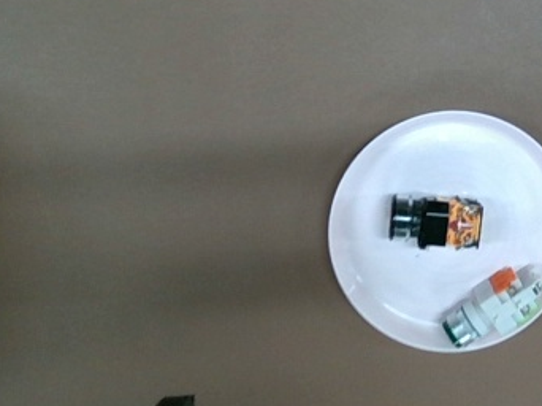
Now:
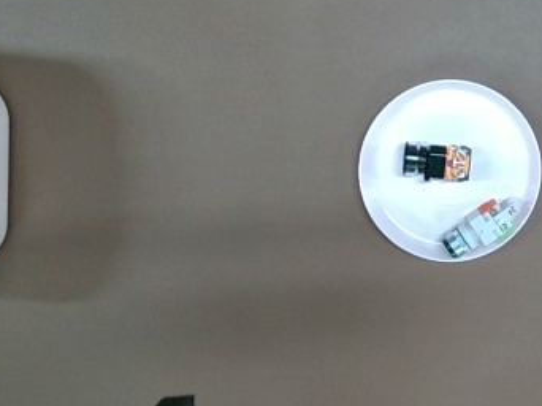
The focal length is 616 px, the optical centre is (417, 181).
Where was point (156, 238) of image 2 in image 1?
[55, 322]
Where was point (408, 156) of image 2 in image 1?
[396, 215]
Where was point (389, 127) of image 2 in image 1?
[370, 174]
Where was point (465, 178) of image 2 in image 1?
[473, 244]
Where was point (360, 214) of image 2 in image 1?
[331, 288]
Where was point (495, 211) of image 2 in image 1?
[514, 289]
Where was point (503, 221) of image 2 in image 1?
[525, 302]
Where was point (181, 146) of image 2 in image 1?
[84, 200]
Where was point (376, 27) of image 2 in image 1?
[350, 36]
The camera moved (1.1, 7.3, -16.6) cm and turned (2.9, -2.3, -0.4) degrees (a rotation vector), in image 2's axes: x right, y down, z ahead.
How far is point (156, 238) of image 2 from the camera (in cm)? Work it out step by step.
In image 1: (55, 322)
Lens distortion: small
Without the rotation = (55, 322) rotated by (-2.9, 2.3, 0.4) degrees = (82, 349)
Parallax in y = 349 - 238 = 111 px
Pixels from centre = 349 - 181 = 168 px
Depth = (focal length · move down - pixels from centre · move ahead) / parallax = (616 · 7.3 - 168 · (-16.6)) / 111 = (4496.8 - (-2788.8)) / 111 = 7285.6 / 111 = 65.6 cm
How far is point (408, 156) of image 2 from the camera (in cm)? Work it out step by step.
In image 1: (396, 215)
Lens distortion: small
Without the rotation = (396, 215) rotated by (-2.9, 2.3, 0.4) degrees = (420, 246)
Parallax in y = 246 - 156 = 90 px
Pixels from centre = 246 - 181 = 65 px
Depth = (focal length · move down - pixels from centre · move ahead) / parallax = (616 · 7.3 - 65 · (-16.6)) / 90 = (4496.8 - (-1079)) / 90 = 5575.8 / 90 = 62.0 cm
